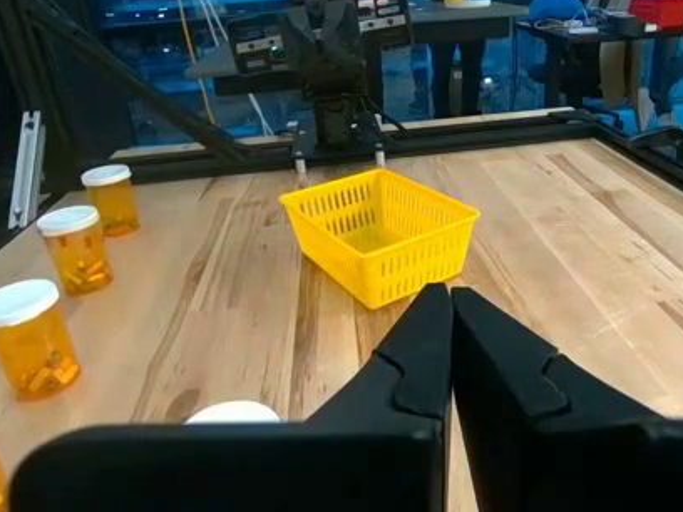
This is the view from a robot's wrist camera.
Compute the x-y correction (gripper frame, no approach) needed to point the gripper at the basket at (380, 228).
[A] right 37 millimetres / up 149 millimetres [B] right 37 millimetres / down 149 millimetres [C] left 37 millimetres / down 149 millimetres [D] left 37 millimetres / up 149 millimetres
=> C
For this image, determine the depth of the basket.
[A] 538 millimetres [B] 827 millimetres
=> A
